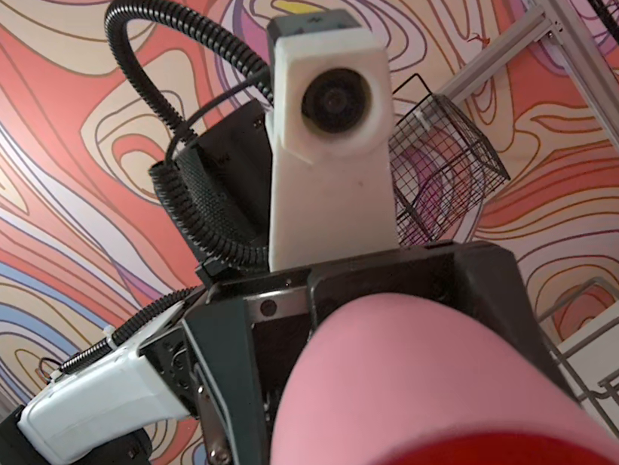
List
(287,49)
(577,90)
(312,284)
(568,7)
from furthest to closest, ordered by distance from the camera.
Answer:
(577,90) > (568,7) > (312,284) > (287,49)

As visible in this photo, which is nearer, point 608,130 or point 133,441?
point 133,441

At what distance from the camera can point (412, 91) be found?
2.393 feet

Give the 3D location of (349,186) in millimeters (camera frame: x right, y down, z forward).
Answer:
(14, -15, 174)

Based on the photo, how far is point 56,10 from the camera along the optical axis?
0.725 metres

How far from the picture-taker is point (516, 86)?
28.47 inches

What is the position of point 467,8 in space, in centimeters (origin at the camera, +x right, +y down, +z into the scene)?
(22.4, -29.4, 70.5)

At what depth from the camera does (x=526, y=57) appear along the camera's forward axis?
71.5 cm

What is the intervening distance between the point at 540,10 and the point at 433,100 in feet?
0.597

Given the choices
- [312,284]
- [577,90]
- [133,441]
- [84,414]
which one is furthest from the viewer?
[577,90]

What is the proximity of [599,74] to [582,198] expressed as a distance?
16.9cm

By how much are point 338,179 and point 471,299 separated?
0.057 meters

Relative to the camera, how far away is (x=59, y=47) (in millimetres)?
735

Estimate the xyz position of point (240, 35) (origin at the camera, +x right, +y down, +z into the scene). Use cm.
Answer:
(-9.7, -26.0, 72.3)

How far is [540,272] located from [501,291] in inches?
27.41

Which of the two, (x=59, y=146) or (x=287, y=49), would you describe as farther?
(x=59, y=146)

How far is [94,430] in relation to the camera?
0.373 meters

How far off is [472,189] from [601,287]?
263mm

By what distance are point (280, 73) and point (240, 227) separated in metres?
0.105

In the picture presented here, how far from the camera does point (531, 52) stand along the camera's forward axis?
71.3 centimetres

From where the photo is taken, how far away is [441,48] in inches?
28.21

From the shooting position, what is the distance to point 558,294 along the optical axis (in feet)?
2.578

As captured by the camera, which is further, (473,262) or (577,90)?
(577,90)
